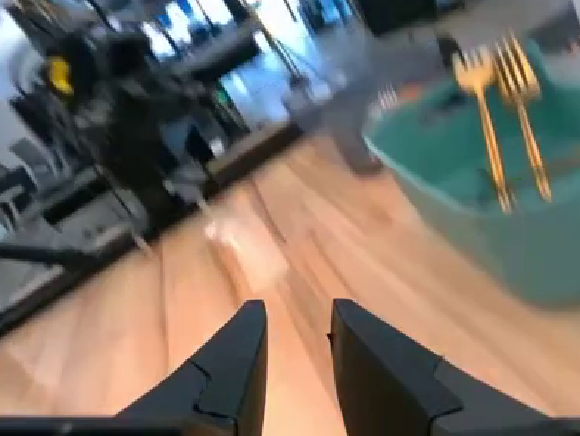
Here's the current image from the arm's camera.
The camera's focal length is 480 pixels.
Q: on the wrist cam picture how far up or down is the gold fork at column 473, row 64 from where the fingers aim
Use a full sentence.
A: To bring the jaws onto the gold fork at column 473, row 64 vertically in the wrist view, the gripper should travel 5.1 centimeters up.
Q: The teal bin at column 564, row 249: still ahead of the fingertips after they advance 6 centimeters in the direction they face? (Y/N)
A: Y
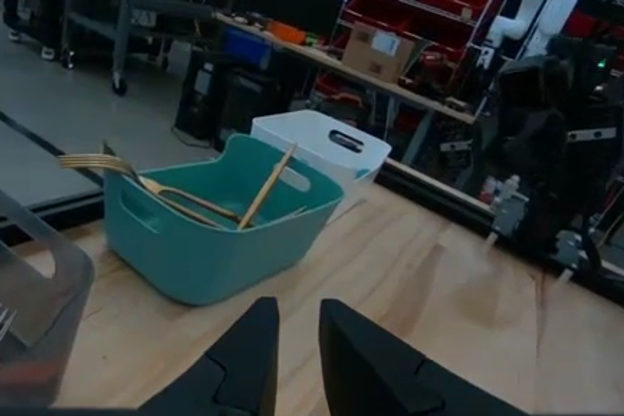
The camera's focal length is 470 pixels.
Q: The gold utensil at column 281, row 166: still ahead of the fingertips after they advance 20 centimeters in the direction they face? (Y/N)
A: Y
